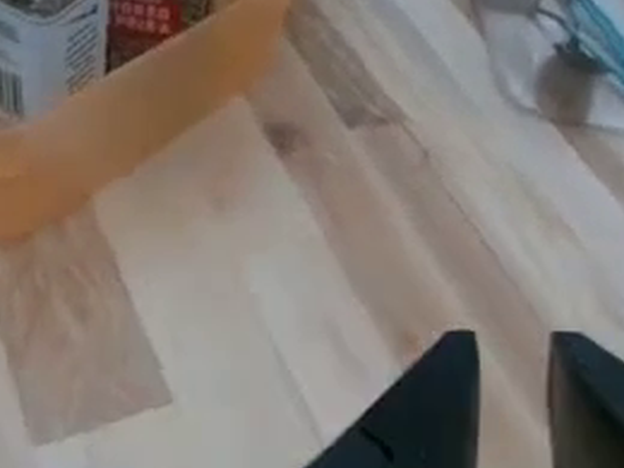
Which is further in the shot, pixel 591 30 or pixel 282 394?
pixel 591 30

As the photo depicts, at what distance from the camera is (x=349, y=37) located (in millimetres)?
459

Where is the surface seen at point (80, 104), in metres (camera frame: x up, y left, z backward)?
(0.045, 0.078, -0.286)

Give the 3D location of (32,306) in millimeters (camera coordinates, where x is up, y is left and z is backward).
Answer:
(-26, 99, -304)

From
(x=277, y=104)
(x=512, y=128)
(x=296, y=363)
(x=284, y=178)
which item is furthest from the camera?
(x=512, y=128)

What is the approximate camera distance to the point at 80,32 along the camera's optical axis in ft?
1.02

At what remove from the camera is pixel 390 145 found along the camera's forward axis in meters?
0.41

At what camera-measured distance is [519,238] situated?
384 mm

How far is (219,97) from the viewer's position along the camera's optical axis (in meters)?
0.39

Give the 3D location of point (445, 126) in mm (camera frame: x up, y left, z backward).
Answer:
(60, -75, -428)

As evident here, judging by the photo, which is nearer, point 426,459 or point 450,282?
point 426,459

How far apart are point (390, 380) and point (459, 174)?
0.445 feet

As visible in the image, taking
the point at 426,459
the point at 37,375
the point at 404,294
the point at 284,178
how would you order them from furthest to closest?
the point at 284,178, the point at 404,294, the point at 37,375, the point at 426,459

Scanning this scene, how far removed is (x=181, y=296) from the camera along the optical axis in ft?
1.05

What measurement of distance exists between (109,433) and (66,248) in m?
0.08

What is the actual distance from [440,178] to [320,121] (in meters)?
0.07

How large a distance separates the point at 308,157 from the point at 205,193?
5.7 centimetres

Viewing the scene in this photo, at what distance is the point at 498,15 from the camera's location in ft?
1.57

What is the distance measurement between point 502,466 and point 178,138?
206 millimetres

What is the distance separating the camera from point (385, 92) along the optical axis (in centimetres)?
43.3

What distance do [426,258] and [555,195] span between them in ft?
0.32

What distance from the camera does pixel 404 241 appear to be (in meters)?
0.36

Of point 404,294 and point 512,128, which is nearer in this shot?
point 404,294
